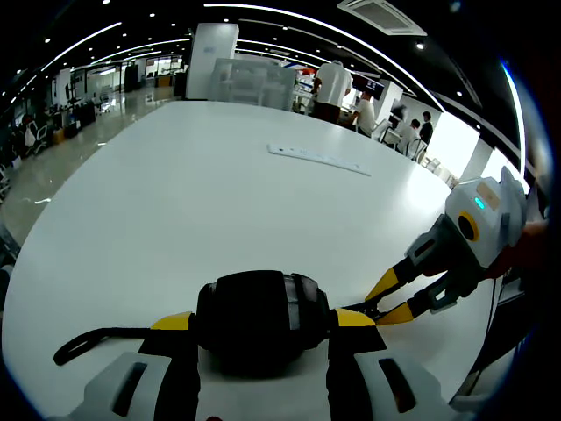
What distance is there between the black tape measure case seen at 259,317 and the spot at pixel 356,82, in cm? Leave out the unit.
525.6

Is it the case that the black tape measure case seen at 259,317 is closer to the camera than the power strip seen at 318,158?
yep

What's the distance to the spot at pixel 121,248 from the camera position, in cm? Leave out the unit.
15.5

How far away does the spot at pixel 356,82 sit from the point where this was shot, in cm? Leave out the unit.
334.0

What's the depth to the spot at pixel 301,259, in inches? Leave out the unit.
7.7

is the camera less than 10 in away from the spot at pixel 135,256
yep

